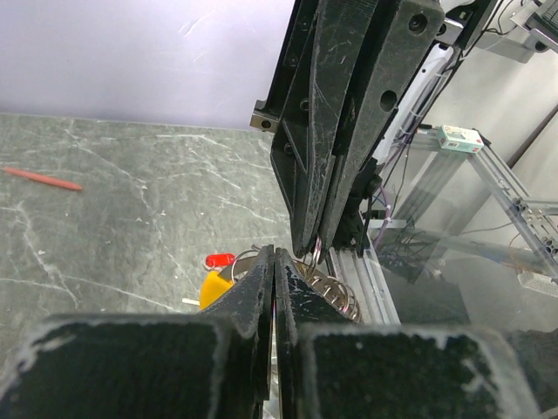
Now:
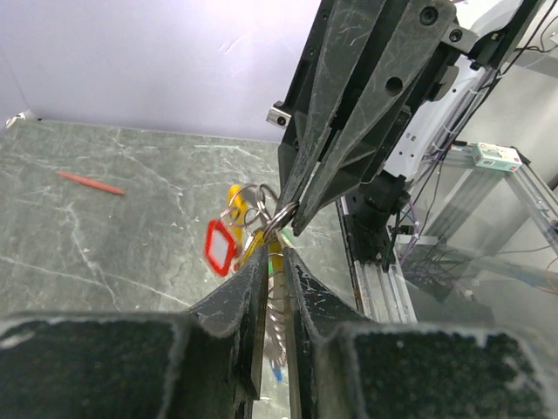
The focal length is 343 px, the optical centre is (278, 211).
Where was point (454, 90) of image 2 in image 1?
[423, 70]
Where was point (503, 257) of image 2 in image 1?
[468, 236]
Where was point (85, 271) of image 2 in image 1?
[41, 275]
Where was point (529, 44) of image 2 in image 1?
[489, 27]
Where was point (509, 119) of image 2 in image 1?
[470, 101]
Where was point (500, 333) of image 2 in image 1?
on the gripper
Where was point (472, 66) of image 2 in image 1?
[441, 46]
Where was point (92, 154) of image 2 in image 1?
[43, 148]
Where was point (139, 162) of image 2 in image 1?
[96, 155]
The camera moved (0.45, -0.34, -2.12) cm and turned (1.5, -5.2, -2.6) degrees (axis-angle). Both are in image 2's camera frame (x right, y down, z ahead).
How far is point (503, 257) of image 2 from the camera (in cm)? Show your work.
In image 1: (468, 236)
Lens distortion: small
With the camera's turn undone = (468, 236) rotated by (-1.5, 5.2, 2.6) degrees = (510, 257)
Disparity in x = 510 - 503 = 7 px, too small to triangulate
Depth by eye ≈ 93.7 cm
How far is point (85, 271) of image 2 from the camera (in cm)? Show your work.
In image 1: (41, 275)
Lens distortion: small
With the camera's turn undone = (41, 275) rotated by (-1.5, 5.2, 2.6) degrees = (81, 271)
Disparity in x = 81 - 85 = -4 px, too small to triangulate
Depth by eye ≈ 53.7 cm
